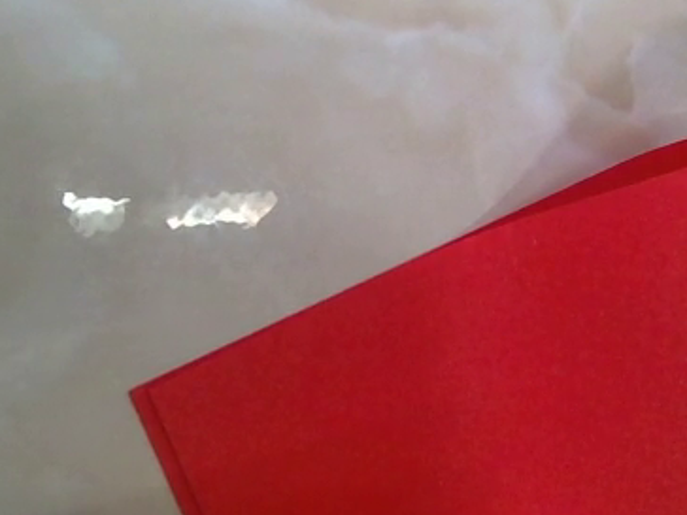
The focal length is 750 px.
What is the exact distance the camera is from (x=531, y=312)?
0.091m

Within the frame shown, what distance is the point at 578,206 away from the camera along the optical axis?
9.2cm

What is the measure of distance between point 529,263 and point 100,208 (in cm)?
5.0

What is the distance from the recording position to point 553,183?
0.094 metres

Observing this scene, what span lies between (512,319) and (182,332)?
0.040 m

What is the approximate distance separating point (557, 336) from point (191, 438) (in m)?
0.048

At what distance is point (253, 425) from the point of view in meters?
0.076

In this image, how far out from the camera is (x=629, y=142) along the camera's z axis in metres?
0.100

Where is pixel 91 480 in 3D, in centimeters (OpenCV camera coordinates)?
(-2.3, 2.1, 6.9)

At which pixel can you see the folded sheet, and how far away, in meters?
(586, 398), 0.097 meters

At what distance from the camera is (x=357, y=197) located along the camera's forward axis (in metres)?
0.080

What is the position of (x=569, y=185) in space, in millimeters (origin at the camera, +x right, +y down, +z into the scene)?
(29, -9, 95)

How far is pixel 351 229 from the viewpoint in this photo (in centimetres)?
8.0

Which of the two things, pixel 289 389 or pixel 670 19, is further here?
pixel 670 19

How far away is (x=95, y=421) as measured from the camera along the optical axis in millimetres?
69
